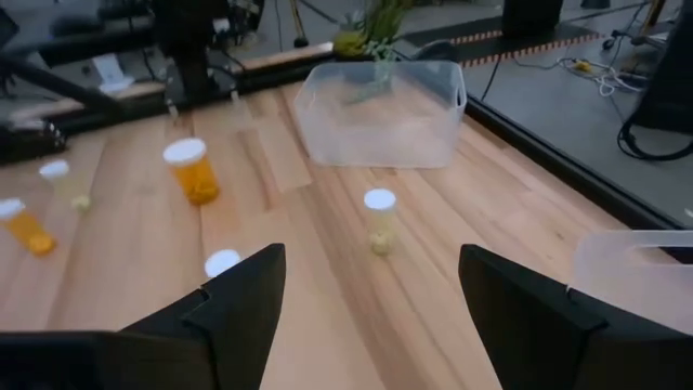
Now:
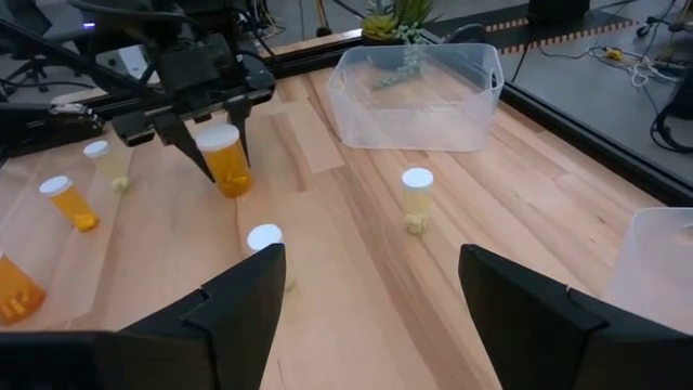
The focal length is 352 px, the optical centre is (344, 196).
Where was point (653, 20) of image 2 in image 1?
[617, 33]
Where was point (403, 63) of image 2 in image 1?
[373, 78]
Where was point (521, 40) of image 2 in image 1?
[495, 51]
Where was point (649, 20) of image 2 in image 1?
[613, 33]
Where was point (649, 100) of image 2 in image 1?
[615, 109]
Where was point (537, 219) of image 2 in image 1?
[500, 237]
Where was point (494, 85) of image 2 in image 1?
[459, 103]
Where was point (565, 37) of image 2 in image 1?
[537, 48]
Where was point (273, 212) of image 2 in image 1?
[237, 234]
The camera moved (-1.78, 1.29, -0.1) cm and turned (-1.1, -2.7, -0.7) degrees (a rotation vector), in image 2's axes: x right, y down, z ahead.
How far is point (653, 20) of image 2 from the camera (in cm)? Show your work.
In image 1: (617, 33)
Lens distortion: small
Without the rotation = (617, 33) rotated by (1.1, 2.7, 0.7) degrees = (649, 22)
Disparity in x = 649 - 653 = -4 px, too small to triangulate
Depth by eye ≈ 253.3 cm
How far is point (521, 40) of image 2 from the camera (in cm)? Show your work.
In image 1: (495, 51)
Lens distortion: small
Without the rotation = (495, 51) rotated by (1.1, 2.7, 0.7) degrees = (518, 42)
Disparity in x = 518 - 521 = -3 px, too small to triangulate
Depth by eye ≈ 276.0 cm
